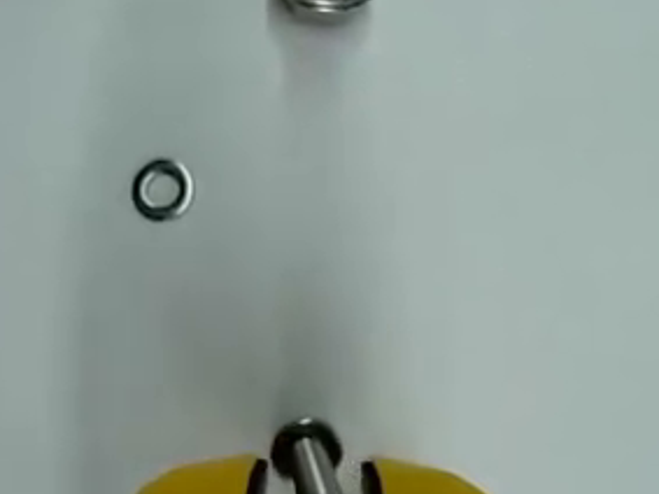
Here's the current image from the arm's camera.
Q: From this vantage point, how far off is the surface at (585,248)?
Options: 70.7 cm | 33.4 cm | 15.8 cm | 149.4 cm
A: 15.8 cm
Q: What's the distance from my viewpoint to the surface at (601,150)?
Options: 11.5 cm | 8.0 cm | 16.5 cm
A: 16.5 cm
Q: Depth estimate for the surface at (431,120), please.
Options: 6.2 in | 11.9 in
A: 6.2 in
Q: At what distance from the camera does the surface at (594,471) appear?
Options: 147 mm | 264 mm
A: 147 mm
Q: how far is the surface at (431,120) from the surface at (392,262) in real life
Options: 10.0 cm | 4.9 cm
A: 4.9 cm
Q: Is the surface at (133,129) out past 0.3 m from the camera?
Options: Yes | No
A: No
